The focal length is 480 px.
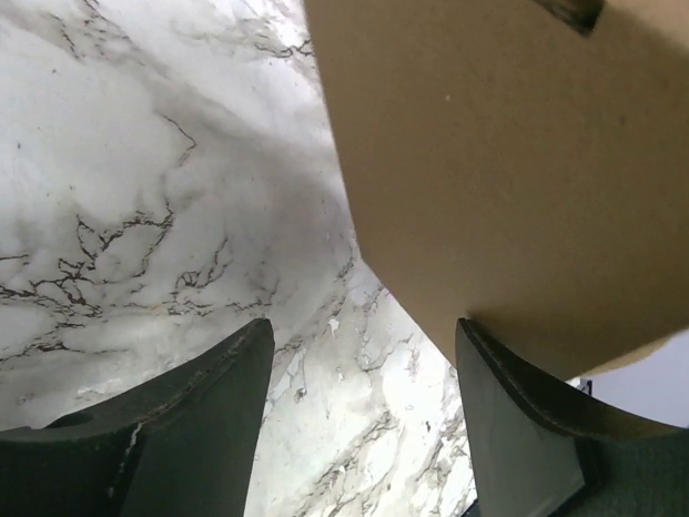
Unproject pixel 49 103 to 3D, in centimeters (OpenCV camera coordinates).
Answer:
(-7.9, -4.2, 13.7)

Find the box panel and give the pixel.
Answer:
(578, 162)

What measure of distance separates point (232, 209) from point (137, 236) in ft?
0.128

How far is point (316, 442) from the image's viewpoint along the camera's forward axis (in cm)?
23.0

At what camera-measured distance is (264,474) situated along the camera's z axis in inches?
8.01

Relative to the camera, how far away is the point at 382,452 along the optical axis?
10.88 inches

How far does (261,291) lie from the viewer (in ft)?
0.655

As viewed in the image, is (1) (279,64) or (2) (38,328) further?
(1) (279,64)

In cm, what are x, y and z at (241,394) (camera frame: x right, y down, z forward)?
(-2.4, 3.2, 11.5)

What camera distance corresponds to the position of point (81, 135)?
144 mm

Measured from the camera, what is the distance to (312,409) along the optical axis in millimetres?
226

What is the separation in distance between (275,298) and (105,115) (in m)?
0.092

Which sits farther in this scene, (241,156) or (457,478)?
(457,478)

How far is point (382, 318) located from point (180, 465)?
0.643 feet

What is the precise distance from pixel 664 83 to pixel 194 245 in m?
0.149

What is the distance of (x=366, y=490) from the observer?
10.44 inches

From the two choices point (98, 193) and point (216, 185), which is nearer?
point (98, 193)

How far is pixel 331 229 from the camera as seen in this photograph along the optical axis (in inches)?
9.21
